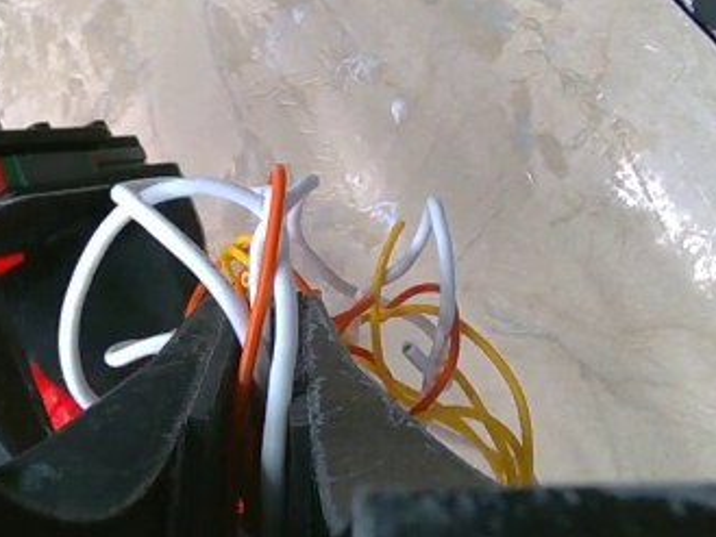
Question: distance from the surface at (218, 129) to the surface at (429, 33)?
Answer: 5.1 inches

Question: distance from the surface at (579, 318) to the surface at (240, 481)?
Answer: 8.8 inches

Question: distance from the surface at (179, 270) to the surface at (519, 353)?
Answer: 6.5 inches

Question: which one closer to camera, the surface at (519, 353) or the surface at (179, 270)?
Answer: The surface at (179, 270)

Question: Of the surface at (218, 129) and the surface at (429, 33), which lies nearer to the camera?
Answer: The surface at (429, 33)

Question: Tell me how far into the scene the surface at (240, 481) sits, measured from the camera.
Answer: 4.4 inches

Question: How far does the surface at (529, 7) lie from the point of view of this shot?
Answer: 12.7 inches

